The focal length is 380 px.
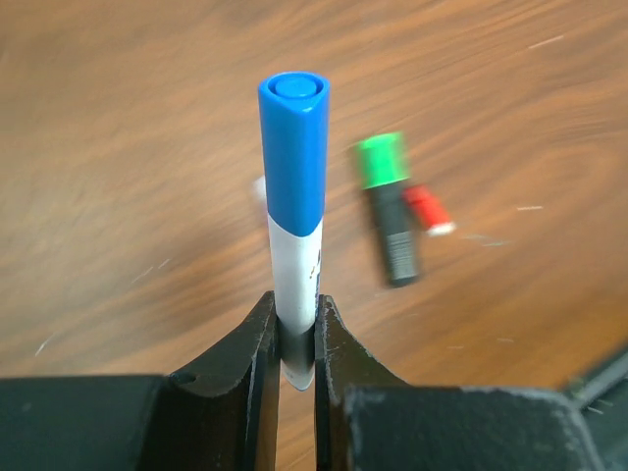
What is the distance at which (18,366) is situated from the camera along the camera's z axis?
0.687 feet

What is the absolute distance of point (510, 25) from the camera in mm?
309

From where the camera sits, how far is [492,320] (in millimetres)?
310

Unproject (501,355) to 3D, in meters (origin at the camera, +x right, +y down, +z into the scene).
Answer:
(0.150, 0.097, 0.315)

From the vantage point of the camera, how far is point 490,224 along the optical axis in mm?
307

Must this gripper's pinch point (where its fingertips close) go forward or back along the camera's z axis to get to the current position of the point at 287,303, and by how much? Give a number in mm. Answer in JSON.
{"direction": "back", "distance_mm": 43}

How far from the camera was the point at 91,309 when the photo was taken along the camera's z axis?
22.0 centimetres

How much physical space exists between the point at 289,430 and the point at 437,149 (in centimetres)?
22.8

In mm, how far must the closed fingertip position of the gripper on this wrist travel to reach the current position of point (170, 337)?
125

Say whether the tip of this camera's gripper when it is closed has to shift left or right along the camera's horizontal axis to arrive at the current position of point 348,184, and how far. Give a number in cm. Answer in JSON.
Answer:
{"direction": "right", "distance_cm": 2.8}

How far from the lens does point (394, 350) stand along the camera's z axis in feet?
0.928

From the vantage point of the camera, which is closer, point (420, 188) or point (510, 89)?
point (420, 188)

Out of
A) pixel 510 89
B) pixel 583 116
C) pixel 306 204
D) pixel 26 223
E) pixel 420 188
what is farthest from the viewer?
pixel 583 116

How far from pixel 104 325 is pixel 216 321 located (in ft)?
0.209

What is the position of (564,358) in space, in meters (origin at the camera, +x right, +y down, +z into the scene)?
(0.218, 0.107, 0.337)

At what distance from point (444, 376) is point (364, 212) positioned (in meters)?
0.144

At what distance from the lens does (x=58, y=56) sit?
212 mm

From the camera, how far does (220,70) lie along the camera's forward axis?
0.785ft

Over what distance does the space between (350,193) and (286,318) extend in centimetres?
17.0

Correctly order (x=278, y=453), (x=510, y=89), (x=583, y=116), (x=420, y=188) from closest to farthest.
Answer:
(x=278, y=453)
(x=420, y=188)
(x=510, y=89)
(x=583, y=116)

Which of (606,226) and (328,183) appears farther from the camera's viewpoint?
(606,226)

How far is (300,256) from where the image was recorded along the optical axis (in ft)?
0.299

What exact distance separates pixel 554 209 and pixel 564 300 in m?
0.081

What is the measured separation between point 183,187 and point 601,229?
361 millimetres

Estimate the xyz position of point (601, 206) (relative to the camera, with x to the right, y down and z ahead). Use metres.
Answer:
(0.258, -0.029, 0.347)

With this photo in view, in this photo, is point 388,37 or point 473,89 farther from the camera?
point 473,89

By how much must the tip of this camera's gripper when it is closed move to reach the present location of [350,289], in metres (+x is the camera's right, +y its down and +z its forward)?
(0.030, 0.012, 0.122)
